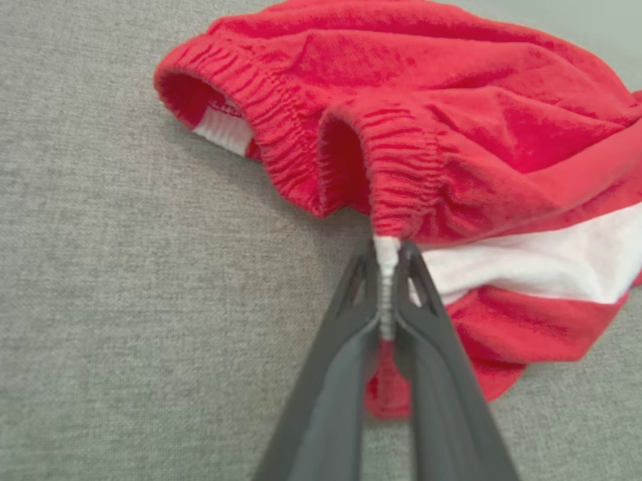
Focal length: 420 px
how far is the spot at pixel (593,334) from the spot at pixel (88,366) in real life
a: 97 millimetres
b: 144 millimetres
b
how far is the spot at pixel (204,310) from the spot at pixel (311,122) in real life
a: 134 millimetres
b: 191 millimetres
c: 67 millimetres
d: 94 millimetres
c
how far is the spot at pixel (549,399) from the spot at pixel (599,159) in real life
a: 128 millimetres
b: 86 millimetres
b
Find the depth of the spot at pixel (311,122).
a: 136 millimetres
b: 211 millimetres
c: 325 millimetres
a
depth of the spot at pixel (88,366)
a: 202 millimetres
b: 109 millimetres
b
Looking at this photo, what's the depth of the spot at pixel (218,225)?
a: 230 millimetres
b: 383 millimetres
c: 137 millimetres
c
